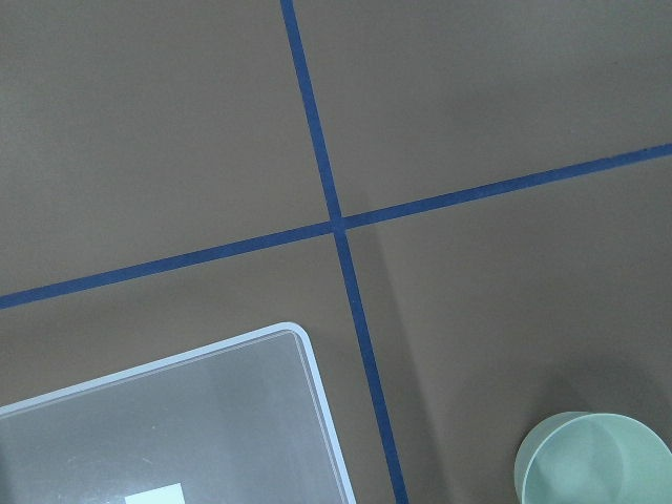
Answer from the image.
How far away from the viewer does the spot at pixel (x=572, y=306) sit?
Approx. 0.406 meters
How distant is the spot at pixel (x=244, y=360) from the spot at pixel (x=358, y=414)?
Approx. 0.103 meters
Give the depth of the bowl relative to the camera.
Approx. 0.399 meters
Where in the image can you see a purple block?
Not visible
